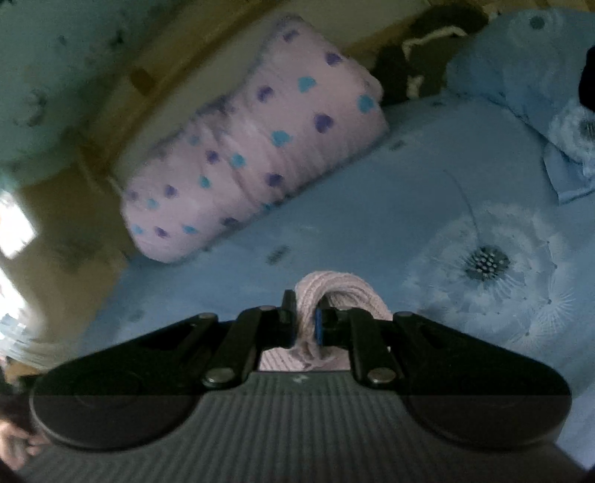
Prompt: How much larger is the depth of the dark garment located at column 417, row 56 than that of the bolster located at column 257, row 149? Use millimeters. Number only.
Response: 93

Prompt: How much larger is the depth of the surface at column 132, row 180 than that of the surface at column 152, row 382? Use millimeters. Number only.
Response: 767

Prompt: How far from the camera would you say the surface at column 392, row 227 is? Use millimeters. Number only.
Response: 368

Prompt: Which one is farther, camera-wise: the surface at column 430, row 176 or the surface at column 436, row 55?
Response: surface at column 436, row 55

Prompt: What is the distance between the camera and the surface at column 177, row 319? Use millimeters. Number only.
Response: 565

